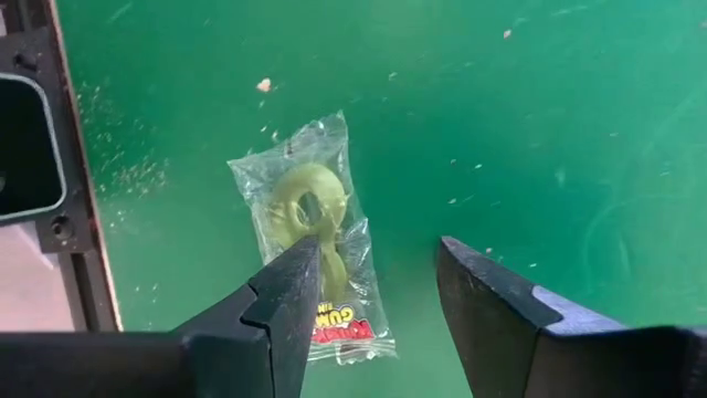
From pixel <612, 208>, how far is pixel <487, 165>? I need it in cm.
=> Roughly 3.6 cm.
From pixel <608, 215>, how far is pixel <140, 324>? I need it in cm.
=> Roughly 16.0 cm.
From pixel <589, 66>, how far is pixel <486, 45>? I need it in cm.
=> Roughly 2.7 cm.
Estimate the distance between the camera and pixel <568, 114>. I need it in cm.
=> Roughly 9.7 cm.
Is it pixel <589, 66> or pixel <140, 324> that's farther from the camera?
=> Pixel <140, 324>.
